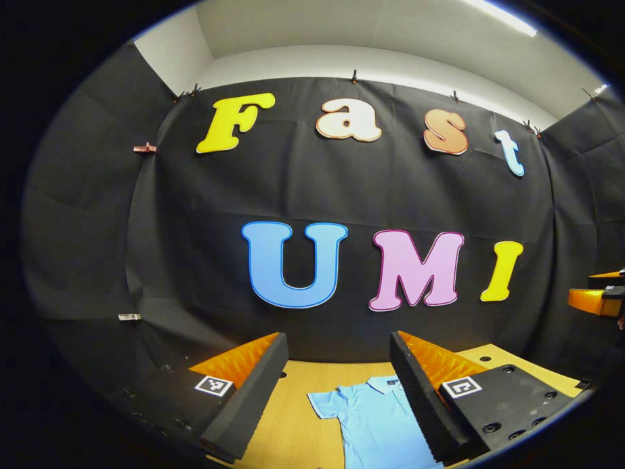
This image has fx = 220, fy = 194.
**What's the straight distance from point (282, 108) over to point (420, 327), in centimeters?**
About 103.7cm apart.

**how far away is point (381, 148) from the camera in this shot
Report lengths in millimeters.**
661mm, roughly.

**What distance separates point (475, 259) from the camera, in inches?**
Roughly 25.6in from the viewpoint.

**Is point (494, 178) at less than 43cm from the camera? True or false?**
False.

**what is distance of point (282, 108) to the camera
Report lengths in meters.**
Roughly 0.661m from the viewpoint.

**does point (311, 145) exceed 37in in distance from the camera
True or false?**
False.

